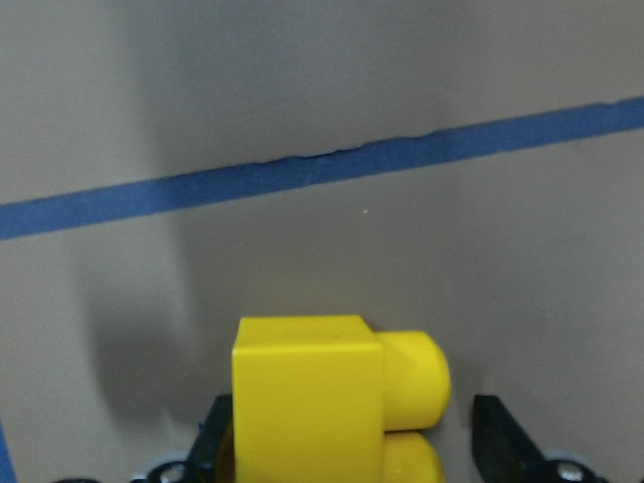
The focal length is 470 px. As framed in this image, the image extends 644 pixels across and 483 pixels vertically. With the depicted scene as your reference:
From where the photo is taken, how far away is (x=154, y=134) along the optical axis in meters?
0.15

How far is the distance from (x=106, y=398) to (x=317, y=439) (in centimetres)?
8.0

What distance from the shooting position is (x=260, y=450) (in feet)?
0.42

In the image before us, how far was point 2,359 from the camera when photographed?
156mm

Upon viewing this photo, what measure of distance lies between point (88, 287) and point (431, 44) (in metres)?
0.14

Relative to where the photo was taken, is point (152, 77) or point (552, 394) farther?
point (552, 394)

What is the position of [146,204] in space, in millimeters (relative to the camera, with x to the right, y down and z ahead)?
(-59, -11, 151)

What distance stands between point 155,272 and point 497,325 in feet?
0.40

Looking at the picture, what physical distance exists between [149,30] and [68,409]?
128 millimetres

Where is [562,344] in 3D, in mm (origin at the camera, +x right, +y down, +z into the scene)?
(85, 38, 172)

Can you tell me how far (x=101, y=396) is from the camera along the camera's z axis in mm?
161

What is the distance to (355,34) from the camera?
149mm

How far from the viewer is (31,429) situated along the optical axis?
0.527 ft

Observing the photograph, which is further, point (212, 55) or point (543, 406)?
point (543, 406)

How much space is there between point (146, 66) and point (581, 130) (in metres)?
0.14

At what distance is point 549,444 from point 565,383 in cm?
2.5

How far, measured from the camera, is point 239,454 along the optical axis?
127 mm

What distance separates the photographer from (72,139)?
0.481 ft

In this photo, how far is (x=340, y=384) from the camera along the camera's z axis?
0.423 ft

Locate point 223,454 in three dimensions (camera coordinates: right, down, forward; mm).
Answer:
(-28, 57, 125)

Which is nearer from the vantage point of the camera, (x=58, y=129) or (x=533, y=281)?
(x=58, y=129)
